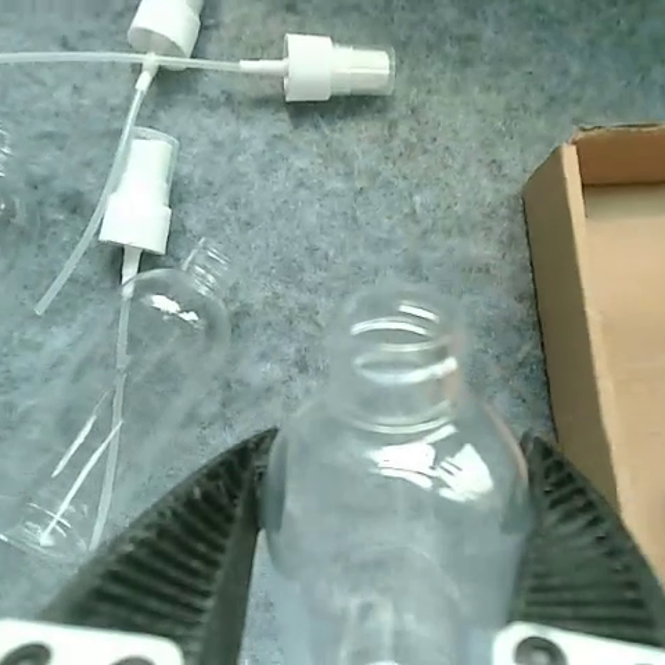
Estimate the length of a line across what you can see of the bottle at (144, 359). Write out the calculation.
Real span ≈ 12.4 cm
Endpoints: (21, 546), (217, 249)
Apparent span = √((217 − 21)² + (546 − 249)²) = 356 px
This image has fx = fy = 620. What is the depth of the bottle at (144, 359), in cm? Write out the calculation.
Distance from the camera = focal length × real span / apparent span = 620 × 12.4 / 356 = 21.6 cm
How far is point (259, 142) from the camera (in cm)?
24.2
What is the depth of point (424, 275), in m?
0.239
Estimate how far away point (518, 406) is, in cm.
23.5
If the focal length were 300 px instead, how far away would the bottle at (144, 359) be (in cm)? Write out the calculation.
Distance from the camera = focal length × real span / apparent span = 300 × 12.4 / 356 = 10.4 cm
